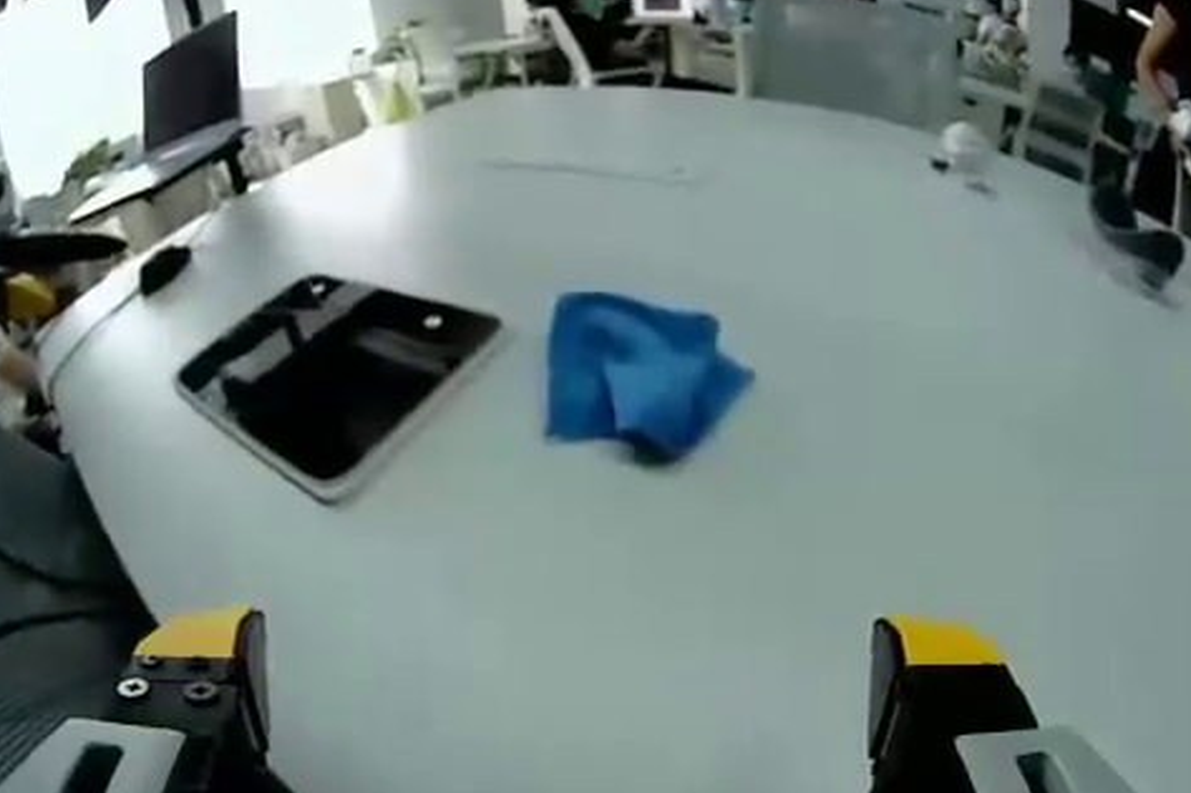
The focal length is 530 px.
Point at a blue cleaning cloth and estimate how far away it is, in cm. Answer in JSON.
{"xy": [640, 373], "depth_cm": 26.0}
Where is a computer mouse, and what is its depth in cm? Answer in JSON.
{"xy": [169, 260], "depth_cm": 53.6}
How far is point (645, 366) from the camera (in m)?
0.264
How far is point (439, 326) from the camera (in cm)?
34.6
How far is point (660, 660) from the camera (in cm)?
16.9
